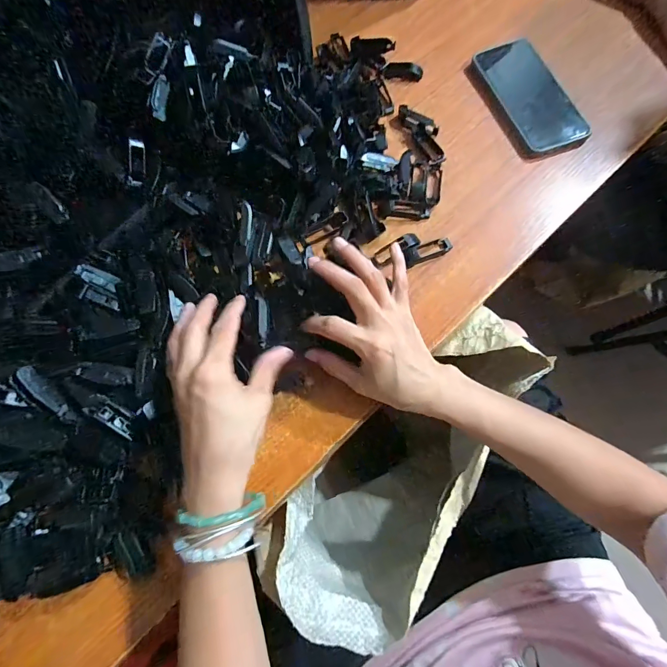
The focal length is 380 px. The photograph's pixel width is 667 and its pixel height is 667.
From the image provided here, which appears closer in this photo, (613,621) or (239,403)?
(239,403)

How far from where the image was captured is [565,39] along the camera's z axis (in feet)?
1.588

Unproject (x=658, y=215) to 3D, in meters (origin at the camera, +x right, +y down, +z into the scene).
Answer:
(0.565, -0.205, 0.638)

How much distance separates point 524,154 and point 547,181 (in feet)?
0.137

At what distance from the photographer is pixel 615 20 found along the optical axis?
0.479 m

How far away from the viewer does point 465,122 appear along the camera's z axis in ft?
1.461

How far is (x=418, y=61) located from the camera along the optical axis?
482 millimetres

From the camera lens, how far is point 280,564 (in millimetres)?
375

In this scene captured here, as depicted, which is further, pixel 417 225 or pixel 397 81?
pixel 397 81

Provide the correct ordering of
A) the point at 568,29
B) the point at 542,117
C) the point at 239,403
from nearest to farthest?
the point at 239,403 < the point at 542,117 < the point at 568,29

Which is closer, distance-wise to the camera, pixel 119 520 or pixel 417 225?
pixel 119 520

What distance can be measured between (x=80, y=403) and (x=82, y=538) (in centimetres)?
10.7

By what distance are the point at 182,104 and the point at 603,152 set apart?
459 millimetres

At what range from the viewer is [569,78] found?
0.470 m

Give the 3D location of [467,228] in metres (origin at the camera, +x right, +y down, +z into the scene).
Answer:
(0.144, -0.114, 0.402)

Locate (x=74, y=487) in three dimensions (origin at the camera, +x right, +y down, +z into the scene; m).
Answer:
(-0.207, 0.123, 0.314)

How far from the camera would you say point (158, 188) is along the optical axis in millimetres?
399

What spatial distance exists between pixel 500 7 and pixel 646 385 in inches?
32.15

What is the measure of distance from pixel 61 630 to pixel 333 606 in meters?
0.219

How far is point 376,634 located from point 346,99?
54.1 centimetres

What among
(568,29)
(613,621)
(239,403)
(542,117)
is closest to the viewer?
(239,403)

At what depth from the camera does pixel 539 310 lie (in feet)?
3.270

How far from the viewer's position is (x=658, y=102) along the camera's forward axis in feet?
1.386
